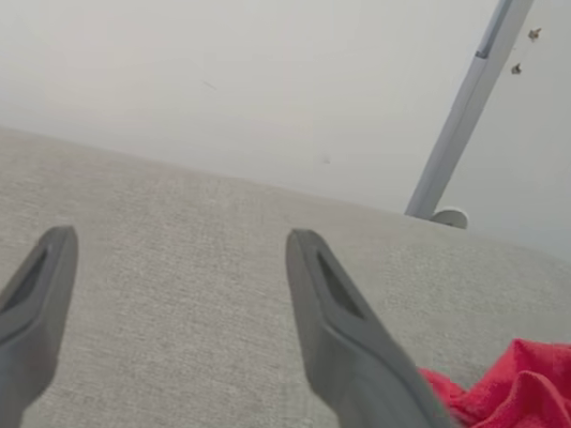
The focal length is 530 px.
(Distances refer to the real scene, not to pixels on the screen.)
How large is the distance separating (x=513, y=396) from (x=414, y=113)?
1.207 feet

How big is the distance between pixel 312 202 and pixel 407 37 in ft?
0.704

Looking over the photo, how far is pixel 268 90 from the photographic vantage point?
1.809 feet

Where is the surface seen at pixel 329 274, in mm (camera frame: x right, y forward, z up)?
(7, 99, -10)

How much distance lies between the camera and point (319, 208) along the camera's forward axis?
0.425 metres

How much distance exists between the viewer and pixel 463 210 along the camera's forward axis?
68.7 centimetres

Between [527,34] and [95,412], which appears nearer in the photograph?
[95,412]

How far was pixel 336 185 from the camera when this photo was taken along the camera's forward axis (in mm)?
616

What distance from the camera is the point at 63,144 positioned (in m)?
0.400

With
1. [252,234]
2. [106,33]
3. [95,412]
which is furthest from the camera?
[106,33]

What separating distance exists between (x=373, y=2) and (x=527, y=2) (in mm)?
148

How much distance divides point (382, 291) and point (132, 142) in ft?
1.126

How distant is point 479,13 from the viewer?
0.523 meters

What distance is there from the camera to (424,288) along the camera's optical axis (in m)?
0.370

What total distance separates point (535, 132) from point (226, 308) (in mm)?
477

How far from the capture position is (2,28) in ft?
1.629

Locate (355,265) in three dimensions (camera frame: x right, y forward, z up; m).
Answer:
(0.043, 0.364, -0.032)

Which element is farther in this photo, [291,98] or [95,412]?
[291,98]

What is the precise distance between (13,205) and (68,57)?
268 mm

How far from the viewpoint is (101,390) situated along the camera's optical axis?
0.765 feet

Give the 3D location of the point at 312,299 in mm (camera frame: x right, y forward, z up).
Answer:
(4, 94, -14)

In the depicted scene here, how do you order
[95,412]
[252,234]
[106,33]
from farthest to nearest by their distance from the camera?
[106,33] > [252,234] > [95,412]

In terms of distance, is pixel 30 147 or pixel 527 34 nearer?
pixel 30 147
